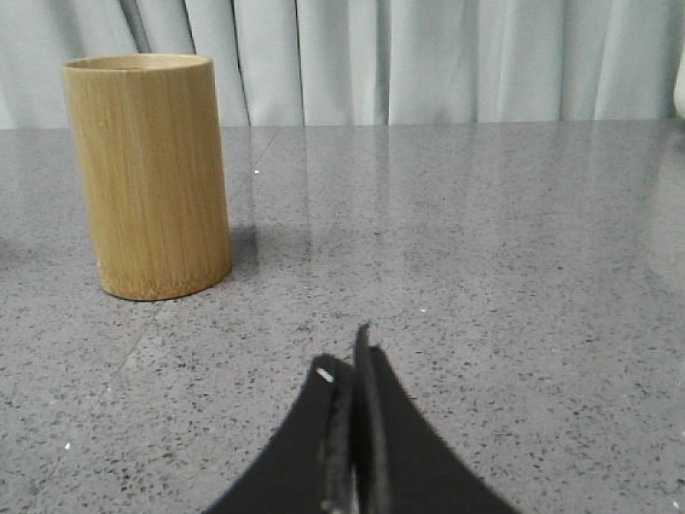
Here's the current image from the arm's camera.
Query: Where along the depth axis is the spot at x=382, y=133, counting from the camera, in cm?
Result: 71.5
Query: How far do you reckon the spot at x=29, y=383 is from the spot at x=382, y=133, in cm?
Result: 52.1
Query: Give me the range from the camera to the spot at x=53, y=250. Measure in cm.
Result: 41.7
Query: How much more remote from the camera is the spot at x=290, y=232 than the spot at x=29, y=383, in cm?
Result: 15.9
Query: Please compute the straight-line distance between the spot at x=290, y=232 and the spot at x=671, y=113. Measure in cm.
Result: 54.5
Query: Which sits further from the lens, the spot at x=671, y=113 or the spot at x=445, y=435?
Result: spot at x=671, y=113
